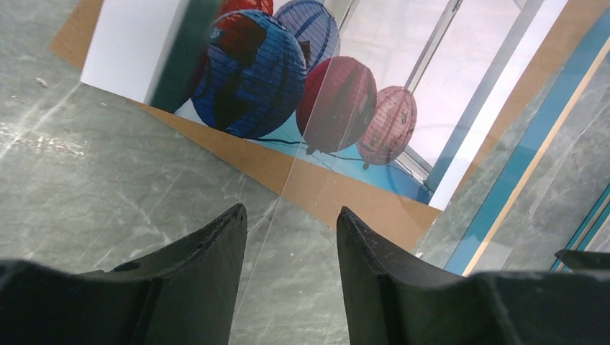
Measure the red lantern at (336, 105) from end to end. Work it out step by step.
Real size ≈ 6.2 cm
Edge pixels: (336, 57), (336, 151)
Apparent size = 151 - 57 = 94 px
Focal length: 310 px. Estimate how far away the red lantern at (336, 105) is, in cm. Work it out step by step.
Depth = focal length × real size / apparent size = 310 × 6.2 / 94 = 20.4 cm
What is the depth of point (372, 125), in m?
0.223
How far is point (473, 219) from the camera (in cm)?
34.7
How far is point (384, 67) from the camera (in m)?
0.209
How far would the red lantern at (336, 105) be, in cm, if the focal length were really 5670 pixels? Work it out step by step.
Depth = focal length × real size / apparent size = 5670 × 6.2 / 94 = 374.0 cm
